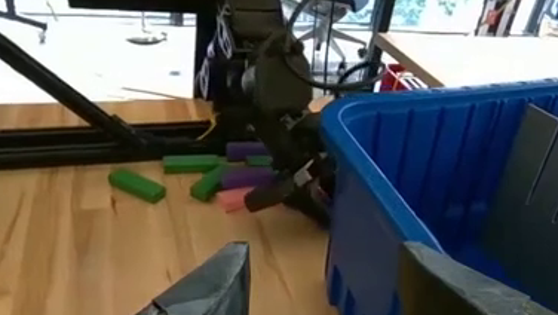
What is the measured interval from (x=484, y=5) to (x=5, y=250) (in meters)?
3.782

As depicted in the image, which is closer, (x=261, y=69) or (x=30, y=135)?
(x=261, y=69)

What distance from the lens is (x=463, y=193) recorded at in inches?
20.13

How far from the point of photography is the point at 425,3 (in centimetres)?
349.7

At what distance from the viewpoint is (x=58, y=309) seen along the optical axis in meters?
0.445

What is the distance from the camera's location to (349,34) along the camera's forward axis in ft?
10.230

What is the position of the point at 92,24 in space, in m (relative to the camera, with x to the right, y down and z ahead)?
(-1.205, -0.857, 3.132)

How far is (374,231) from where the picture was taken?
1.143 ft

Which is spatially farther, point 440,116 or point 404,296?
point 440,116

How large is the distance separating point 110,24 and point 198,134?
2775mm

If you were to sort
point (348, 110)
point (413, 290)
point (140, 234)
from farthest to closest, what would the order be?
1. point (140, 234)
2. point (348, 110)
3. point (413, 290)

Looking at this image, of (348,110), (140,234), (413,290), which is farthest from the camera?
(140,234)

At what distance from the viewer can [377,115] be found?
0.423 metres

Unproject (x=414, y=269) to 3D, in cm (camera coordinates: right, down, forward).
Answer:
(2.6, 2.2, 9.2)

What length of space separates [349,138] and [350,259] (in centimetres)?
10.9

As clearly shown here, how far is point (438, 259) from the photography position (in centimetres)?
9.3

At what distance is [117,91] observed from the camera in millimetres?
2366

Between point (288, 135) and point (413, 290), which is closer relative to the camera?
point (413, 290)

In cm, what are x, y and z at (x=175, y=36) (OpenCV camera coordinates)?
(-65.7, -76.8, 308.9)

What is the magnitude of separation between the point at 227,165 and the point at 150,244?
172 millimetres

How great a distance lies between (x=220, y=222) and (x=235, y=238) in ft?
0.110

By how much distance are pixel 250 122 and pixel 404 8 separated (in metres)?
3.232

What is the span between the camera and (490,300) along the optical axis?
0.238ft
